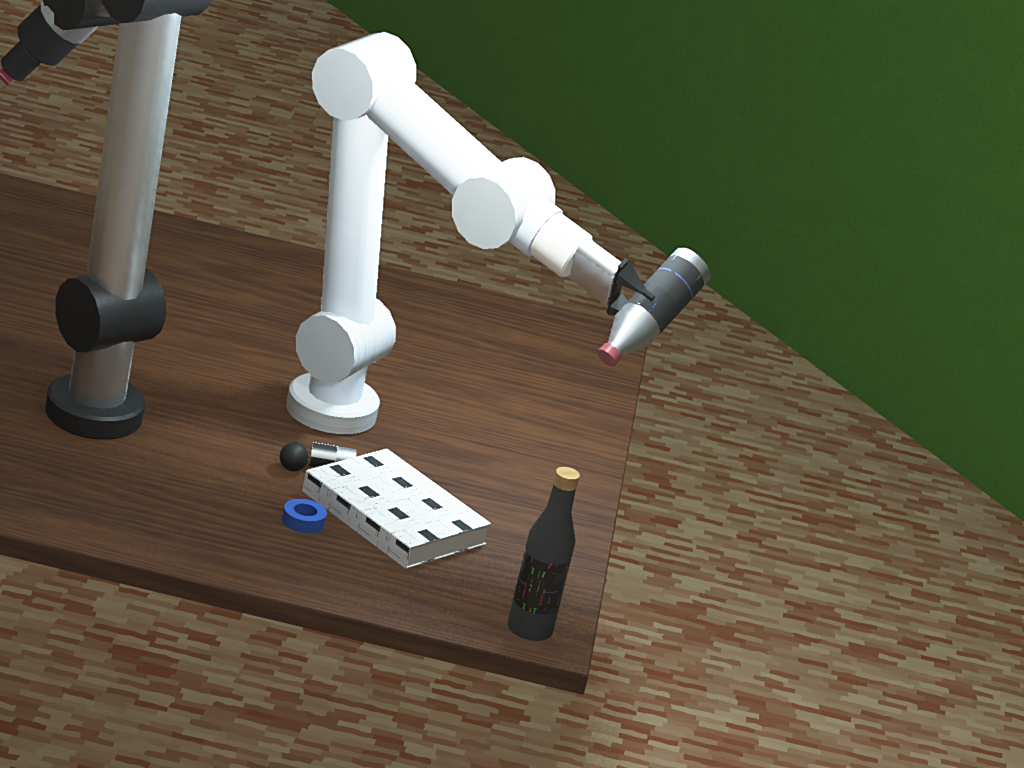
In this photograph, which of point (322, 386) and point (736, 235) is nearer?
point (322, 386)

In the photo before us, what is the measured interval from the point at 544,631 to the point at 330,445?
465mm

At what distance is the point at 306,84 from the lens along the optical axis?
24.698 feet

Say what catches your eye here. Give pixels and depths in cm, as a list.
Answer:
- ball [294, 456]: 393.1 cm

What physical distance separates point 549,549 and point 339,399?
0.558 meters

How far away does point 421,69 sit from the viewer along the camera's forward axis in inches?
306.17

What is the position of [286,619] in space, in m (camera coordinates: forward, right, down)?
(3.662, -0.285, 0.297)

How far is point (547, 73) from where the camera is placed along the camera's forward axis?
24.047 ft

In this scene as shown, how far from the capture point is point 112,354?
389.3cm

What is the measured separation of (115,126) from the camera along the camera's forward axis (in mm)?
3757

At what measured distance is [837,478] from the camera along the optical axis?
615.9 cm

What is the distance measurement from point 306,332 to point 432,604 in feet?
1.665

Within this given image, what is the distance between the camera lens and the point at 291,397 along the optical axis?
13.402ft

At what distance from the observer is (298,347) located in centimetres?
405.0

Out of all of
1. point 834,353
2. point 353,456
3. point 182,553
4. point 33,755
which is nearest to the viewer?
point 182,553

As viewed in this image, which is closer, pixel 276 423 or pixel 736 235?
pixel 276 423

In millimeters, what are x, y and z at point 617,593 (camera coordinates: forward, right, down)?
(5542, 202, 400)

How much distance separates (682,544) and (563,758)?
2.834ft
